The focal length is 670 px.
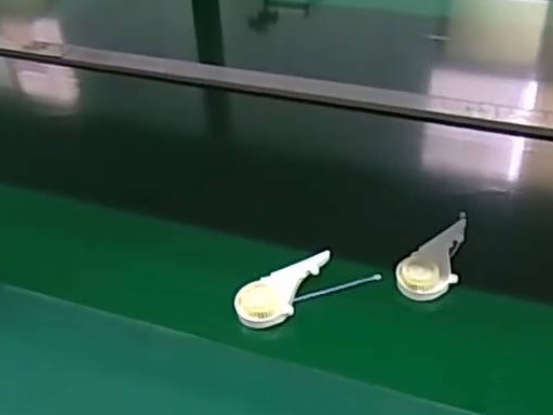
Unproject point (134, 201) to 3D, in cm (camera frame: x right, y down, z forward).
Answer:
(-26.4, -1.1, 125.3)

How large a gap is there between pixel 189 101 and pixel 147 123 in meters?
0.13

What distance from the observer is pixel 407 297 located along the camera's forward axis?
0.59 meters

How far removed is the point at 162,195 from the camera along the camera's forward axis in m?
1.32

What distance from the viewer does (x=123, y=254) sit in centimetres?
70.7

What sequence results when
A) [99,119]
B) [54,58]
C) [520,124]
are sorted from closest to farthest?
[520,124], [54,58], [99,119]

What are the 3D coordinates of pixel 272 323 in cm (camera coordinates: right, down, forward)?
(-0.3, 9.6, 56.1)

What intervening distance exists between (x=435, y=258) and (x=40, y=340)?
342 millimetres

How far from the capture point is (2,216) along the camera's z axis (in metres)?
0.67

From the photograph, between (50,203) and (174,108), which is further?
(174,108)

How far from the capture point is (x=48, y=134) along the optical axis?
44.30 inches

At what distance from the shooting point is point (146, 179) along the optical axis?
1287 mm

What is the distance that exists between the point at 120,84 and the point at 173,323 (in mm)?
678

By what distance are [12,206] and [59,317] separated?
6.32 inches

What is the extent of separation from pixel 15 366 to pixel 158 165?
802 millimetres

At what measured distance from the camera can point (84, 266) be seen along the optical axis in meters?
0.68

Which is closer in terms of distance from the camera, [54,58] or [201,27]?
[54,58]

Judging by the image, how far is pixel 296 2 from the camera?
4.536 ft

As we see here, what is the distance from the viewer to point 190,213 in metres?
1.40

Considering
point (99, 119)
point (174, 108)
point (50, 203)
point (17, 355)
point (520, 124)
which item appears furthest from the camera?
point (174, 108)

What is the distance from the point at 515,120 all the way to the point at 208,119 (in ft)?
2.60

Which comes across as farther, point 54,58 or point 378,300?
point 54,58

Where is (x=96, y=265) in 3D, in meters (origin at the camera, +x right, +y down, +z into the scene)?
(-0.182, 0.058, 0.687)
